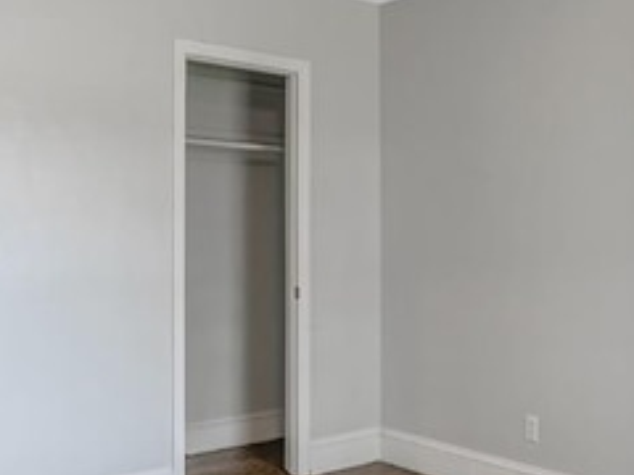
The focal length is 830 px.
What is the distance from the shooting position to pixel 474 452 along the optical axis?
4206mm

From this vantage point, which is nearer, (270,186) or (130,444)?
(130,444)

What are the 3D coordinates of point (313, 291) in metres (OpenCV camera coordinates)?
(0.00, 0.30, 4.62)

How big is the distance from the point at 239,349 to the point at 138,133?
5.81ft

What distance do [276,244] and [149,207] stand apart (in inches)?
60.6

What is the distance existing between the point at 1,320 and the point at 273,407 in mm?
2191

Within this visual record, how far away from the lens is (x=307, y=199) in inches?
181

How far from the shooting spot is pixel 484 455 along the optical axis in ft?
13.6

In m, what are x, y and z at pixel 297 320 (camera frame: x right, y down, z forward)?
(-0.09, 0.46, 4.57)

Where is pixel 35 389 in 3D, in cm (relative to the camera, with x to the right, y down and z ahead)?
(-119, 66, 375)

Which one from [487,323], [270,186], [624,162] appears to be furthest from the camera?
[270,186]

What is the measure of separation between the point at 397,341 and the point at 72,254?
185 centimetres

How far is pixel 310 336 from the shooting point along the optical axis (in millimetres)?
4591

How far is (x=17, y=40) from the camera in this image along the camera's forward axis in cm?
374

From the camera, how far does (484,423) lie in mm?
4158

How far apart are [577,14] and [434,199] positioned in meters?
1.25

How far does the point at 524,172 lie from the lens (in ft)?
13.0

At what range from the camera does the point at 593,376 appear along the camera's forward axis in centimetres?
361

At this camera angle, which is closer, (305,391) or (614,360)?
(614,360)

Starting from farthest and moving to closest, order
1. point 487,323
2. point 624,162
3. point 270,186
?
point 270,186 → point 487,323 → point 624,162

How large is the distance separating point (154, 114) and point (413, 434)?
2189 mm

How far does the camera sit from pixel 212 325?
521 cm

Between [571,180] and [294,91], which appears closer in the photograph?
[571,180]
